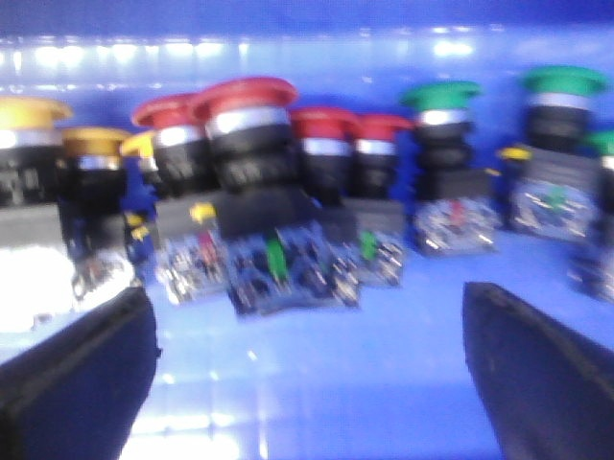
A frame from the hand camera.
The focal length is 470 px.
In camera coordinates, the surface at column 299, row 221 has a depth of fifteen centimetres.
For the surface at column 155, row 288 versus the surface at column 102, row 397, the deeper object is the surface at column 155, row 288.
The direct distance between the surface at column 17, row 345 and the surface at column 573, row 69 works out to twenty-nine centimetres.
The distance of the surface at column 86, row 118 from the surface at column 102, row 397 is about eighteen centimetres.
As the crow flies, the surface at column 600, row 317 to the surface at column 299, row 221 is eighteen centimetres.
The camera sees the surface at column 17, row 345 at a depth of twenty-three centimetres.
